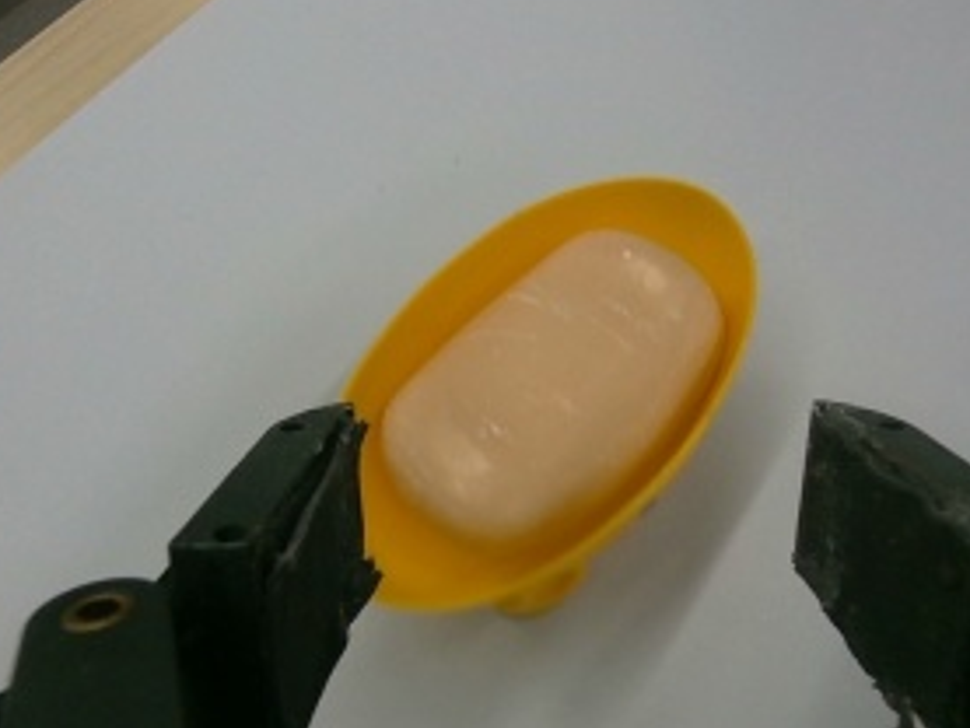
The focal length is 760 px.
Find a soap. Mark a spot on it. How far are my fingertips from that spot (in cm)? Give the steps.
Where the fingertips would meet: at (590, 442), depth ≈ 11.2 cm
Soap: at (530, 414), depth ≈ 18.6 cm
Forward = object depth - fingertip depth = 18.6 - 11.2 = 7.4 cm
Right of the fingertips ≈ -0.8 cm
Down from the fingertips ≈ -0.2 cm
Distance = √(forward² + right² + down²) = √(7.4² + (-0.8)² + (-0.2)²) = 7.4 cm
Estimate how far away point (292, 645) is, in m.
0.072
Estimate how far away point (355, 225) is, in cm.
26.9
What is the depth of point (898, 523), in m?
0.078
